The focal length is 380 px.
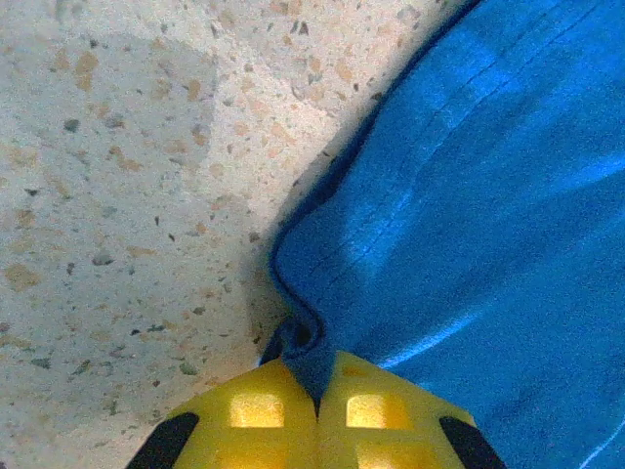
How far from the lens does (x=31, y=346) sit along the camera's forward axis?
0.068 m

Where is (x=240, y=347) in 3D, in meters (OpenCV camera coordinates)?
(-0.016, 0.025, 0.085)

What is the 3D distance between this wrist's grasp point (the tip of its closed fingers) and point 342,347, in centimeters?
0.9

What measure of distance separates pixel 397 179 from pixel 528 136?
42 millimetres

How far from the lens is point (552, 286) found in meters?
0.122

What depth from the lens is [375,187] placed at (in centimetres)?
8.6

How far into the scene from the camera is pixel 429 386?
0.112 m

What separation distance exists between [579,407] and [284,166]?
155 mm

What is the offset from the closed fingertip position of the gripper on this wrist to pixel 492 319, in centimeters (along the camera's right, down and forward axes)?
(5.3, -0.9, 2.1)

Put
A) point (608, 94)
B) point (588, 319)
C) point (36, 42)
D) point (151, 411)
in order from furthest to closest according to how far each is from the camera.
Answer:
point (588, 319) > point (608, 94) > point (151, 411) > point (36, 42)

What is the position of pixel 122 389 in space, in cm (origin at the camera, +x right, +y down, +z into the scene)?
(-3.9, 3.2, 7.7)

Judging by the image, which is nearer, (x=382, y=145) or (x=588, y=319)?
(x=382, y=145)

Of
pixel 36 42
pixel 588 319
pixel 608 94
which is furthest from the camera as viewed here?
pixel 588 319

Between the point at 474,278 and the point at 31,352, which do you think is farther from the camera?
the point at 474,278

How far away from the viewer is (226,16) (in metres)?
0.065

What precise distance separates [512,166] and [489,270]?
0.095 ft

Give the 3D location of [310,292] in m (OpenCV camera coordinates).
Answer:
(-0.001, 0.013, 0.086)

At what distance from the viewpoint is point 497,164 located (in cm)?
9.8

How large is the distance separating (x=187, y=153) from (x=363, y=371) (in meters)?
0.055

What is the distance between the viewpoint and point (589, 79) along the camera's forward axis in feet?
0.331

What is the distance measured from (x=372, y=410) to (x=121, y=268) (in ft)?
0.176

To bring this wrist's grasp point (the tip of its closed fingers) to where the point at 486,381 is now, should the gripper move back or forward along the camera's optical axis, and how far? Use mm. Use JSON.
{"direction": "forward", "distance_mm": 30}

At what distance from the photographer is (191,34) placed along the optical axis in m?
0.064

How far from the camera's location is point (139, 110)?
0.064 meters

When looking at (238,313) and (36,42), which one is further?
(238,313)

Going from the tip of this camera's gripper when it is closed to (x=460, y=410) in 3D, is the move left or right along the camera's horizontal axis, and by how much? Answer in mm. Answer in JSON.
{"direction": "right", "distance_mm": 24}
